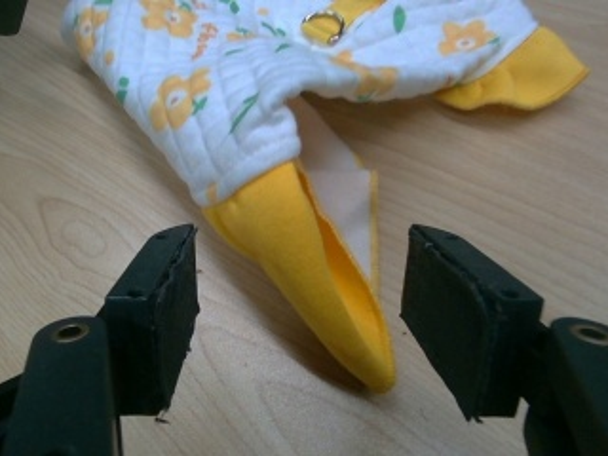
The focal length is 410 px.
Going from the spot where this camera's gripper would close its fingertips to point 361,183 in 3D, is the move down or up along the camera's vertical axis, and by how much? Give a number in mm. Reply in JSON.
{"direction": "up", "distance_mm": 26}

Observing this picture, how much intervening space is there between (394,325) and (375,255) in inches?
1.12

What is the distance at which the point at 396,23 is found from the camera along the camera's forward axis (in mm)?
202

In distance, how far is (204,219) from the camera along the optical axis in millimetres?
168

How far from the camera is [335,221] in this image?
17.0 centimetres

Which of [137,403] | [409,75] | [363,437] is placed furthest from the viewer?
[409,75]

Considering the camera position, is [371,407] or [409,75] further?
[409,75]

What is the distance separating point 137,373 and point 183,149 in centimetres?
9.2

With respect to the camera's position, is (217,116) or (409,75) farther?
(409,75)

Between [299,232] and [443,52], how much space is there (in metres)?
0.13

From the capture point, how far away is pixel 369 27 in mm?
203

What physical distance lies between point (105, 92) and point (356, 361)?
193mm

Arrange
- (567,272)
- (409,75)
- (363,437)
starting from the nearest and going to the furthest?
(363,437)
(567,272)
(409,75)

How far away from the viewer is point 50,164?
0.605 feet

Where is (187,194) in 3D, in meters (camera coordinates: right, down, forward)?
(-0.051, -0.014, 0.176)

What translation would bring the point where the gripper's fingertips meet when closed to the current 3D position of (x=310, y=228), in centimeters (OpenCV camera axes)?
(0.4, -0.6, 1.1)

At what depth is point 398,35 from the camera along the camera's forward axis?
20.0 centimetres

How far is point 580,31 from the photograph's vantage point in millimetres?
254

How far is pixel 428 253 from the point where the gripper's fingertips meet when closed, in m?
0.04

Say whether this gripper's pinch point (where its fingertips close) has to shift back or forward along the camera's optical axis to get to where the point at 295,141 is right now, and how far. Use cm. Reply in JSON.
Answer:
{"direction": "forward", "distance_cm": 1.9}

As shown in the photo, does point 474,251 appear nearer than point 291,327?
Yes

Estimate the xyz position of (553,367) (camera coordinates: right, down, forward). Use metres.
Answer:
(0.038, 0.021, 0.066)

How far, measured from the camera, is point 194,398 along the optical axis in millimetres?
127

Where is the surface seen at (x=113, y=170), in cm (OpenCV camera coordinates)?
(-8.8, -2.7, 18.3)

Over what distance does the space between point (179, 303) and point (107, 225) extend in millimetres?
102

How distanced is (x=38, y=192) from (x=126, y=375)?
0.14 metres

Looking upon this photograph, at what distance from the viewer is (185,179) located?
0.15 meters
